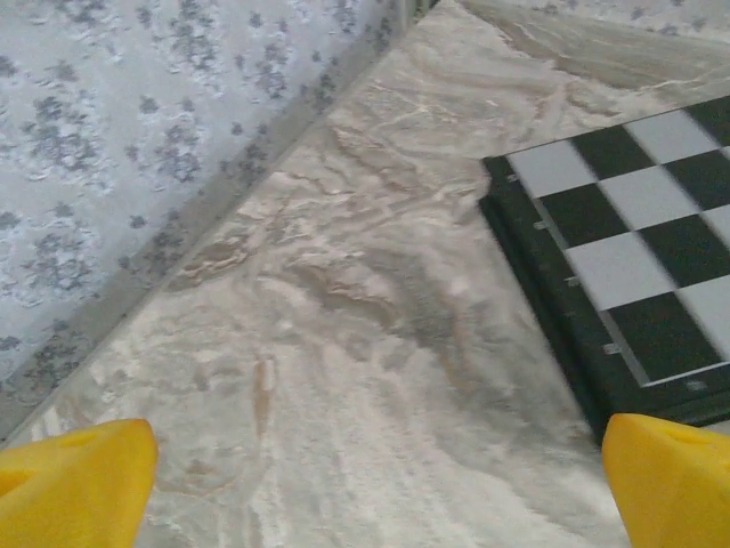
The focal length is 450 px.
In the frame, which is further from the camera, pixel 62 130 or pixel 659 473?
pixel 62 130

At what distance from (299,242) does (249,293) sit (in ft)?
0.17

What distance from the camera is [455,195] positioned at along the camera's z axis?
0.33 meters

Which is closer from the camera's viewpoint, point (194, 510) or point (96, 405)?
point (194, 510)

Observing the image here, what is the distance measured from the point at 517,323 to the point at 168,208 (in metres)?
0.28

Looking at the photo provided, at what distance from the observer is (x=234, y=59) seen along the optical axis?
13.85 inches

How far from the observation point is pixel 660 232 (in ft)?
0.80

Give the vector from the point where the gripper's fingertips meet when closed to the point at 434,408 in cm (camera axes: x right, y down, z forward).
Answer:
(3.4, 4.0, 15.8)

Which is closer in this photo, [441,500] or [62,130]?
[441,500]

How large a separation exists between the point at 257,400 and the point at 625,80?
1.270 feet

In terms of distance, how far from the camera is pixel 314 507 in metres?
0.23

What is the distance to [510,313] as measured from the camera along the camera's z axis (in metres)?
0.28

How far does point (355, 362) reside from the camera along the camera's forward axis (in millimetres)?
272

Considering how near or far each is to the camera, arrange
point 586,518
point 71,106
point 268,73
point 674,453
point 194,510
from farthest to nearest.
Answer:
point 268,73, point 71,106, point 194,510, point 586,518, point 674,453

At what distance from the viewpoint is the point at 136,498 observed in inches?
3.41

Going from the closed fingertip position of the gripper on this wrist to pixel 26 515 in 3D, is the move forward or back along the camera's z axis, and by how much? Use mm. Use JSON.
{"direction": "back", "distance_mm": 31}

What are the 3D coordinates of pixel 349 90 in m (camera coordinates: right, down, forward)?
(-0.020, -0.172, 0.417)

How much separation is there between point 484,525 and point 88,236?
0.31 meters

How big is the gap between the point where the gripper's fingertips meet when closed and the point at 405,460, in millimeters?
160

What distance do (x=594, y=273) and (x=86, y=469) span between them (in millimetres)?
235

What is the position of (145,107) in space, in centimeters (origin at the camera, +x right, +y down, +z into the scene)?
(-15.5, -11.5, 30.6)

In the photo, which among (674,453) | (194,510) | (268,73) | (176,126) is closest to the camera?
(674,453)

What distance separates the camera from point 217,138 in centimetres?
36.9

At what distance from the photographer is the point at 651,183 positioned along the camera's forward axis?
0.863 ft

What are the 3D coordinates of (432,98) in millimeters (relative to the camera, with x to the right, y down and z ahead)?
(55, -155, 395)

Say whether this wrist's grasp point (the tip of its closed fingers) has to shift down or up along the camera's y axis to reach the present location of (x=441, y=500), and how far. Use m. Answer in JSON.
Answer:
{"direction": "down", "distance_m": 0.080}

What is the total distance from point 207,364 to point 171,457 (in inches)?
2.23
